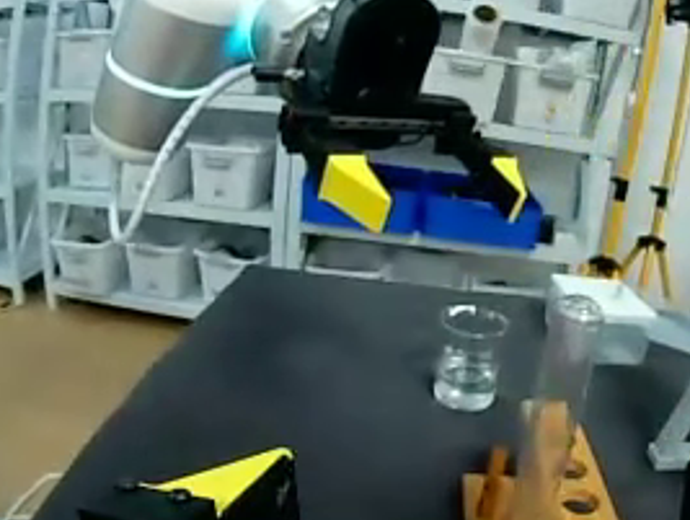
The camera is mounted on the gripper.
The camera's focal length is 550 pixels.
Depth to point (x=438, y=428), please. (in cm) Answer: 45.8 centimetres
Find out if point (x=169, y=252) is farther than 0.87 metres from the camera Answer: yes
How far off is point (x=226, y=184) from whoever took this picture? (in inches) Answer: 79.2 inches
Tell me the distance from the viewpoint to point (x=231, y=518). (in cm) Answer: 8.2 centimetres
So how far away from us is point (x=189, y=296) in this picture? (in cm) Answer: 227.3 centimetres
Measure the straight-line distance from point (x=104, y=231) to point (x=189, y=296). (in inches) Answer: 26.2 inches
